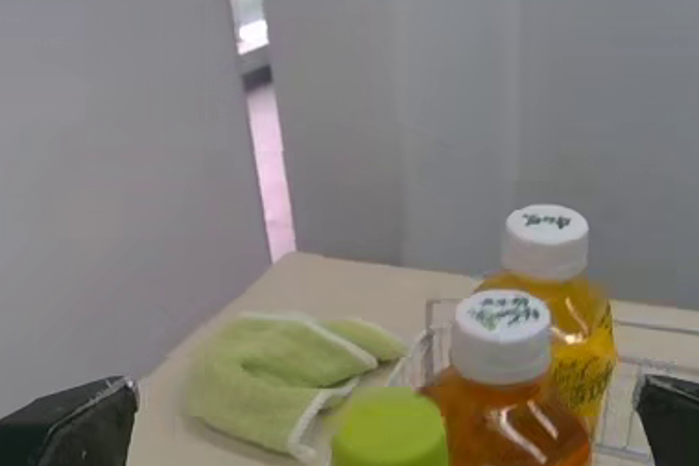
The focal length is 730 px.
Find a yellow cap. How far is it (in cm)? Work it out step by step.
Pixel: (390, 457)
Edges: (332, 452), (447, 452)
Size in the image = 447 - 332 = 115 px
Real size ~ 2.9 cm
Distance = focal length * real size / size in the image = 730 * 2.9 / 115 = 18.4 cm
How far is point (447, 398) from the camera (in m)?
0.243
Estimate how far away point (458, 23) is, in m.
0.867
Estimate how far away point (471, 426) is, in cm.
23.6
